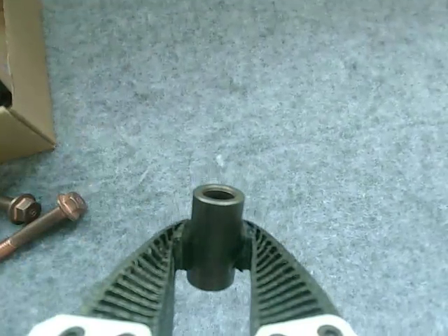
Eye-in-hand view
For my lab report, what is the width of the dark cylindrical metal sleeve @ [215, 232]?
2.1 cm
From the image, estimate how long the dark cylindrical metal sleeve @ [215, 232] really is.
3.7 cm
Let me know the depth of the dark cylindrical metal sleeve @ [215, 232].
10.4 cm
